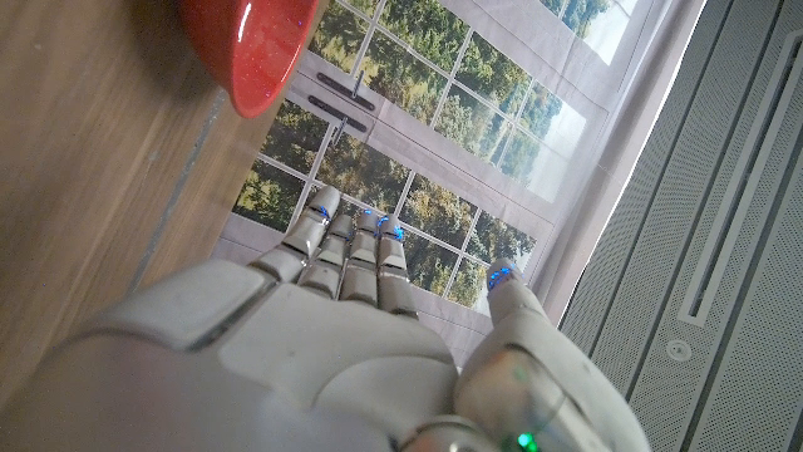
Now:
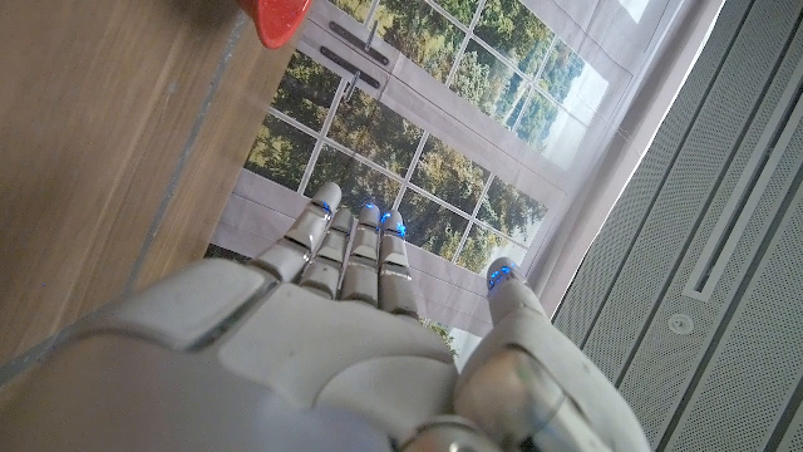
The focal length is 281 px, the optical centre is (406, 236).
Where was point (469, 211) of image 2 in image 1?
[459, 245]
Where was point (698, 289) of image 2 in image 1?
[692, 314]
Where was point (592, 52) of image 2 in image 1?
[569, 92]
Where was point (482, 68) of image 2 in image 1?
[465, 110]
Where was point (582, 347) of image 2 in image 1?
hidden
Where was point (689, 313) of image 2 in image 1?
[686, 339]
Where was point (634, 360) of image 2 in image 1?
[635, 390]
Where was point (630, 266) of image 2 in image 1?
[622, 297]
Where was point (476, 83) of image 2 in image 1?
[459, 124]
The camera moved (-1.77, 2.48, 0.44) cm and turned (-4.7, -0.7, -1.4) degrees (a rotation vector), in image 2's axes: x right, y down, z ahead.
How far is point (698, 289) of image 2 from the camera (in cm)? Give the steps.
Same point in image 1: (692, 314)
Lens distortion: small
Corrected for the turn = (692, 314) rotated by (4.7, 0.7, 1.4) degrees = (691, 297)
Parallax in y = 297 - 289 = 8 px, too small to triangulate
Depth ~ 106.5 cm
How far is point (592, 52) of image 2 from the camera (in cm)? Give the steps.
Same point in image 1: (569, 92)
Lens distortion: small, but non-square pixels can throw off triangulation
Depth ~ 69.3 cm
